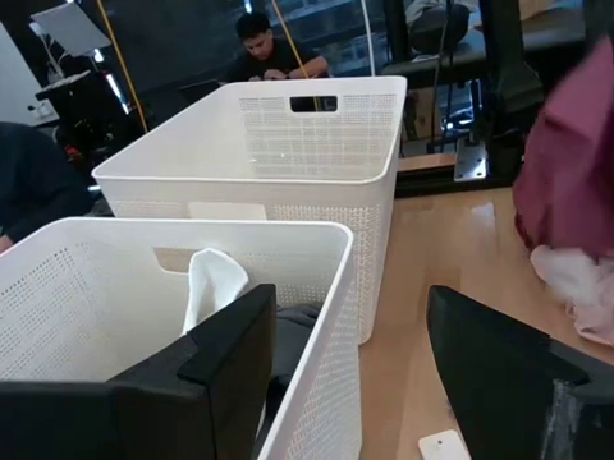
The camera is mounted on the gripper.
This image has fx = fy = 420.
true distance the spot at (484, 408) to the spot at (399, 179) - 73.1cm
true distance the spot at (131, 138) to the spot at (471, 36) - 175.3cm
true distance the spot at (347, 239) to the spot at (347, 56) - 322.0cm
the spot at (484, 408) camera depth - 7.7cm
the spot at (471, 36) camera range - 99.4cm
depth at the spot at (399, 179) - 78.3cm
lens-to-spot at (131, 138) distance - 215.5cm
